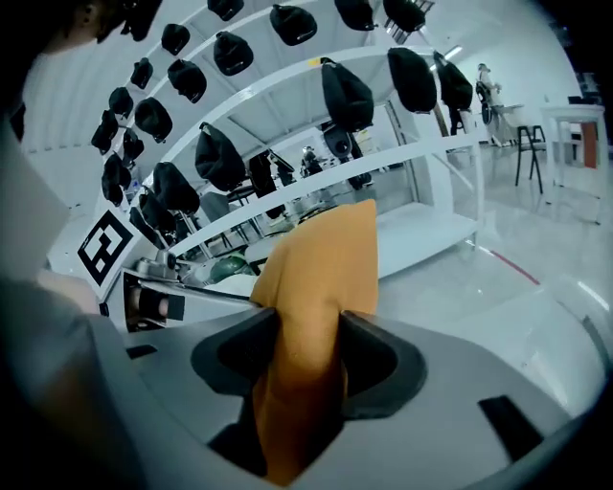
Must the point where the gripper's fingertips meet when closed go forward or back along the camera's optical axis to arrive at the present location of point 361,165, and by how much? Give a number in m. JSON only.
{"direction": "forward", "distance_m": 0.320}

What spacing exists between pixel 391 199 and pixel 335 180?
82.3 cm

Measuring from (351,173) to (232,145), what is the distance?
393 millimetres

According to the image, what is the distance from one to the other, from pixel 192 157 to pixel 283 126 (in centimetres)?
56.5

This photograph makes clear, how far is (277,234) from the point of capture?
2.897ft

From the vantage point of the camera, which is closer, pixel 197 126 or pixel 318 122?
pixel 197 126

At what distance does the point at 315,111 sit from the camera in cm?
69.7

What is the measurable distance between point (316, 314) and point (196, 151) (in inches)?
23.42

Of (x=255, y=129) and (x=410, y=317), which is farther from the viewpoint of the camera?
(x=255, y=129)

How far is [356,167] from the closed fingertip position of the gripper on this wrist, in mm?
466

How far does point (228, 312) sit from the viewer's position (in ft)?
0.311

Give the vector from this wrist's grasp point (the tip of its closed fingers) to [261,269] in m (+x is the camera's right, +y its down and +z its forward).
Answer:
(-0.282, 0.129, 0.754)

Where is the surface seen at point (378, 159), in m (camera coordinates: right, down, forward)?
(0.234, -0.266, 0.414)

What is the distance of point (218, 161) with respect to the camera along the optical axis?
1.207 feet

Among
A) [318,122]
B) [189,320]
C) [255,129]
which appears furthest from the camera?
[318,122]

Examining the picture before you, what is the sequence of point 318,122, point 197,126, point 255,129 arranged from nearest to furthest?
1. point 197,126
2. point 255,129
3. point 318,122

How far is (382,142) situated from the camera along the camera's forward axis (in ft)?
7.816

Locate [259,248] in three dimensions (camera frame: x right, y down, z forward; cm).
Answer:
(-28.7, 4.9, 82.8)

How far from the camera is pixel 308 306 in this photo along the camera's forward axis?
0.084 metres

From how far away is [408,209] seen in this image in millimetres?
940

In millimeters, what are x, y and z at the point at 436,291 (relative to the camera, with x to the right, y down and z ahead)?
(582, 234, 509)

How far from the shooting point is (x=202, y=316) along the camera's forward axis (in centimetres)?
8.6

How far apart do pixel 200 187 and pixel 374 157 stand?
1.287 meters

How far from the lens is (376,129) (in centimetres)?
230.8

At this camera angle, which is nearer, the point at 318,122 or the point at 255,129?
the point at 255,129

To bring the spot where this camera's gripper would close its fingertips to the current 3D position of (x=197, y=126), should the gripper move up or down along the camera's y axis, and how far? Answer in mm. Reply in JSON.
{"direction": "up", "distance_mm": 474}

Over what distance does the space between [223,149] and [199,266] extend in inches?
41.81
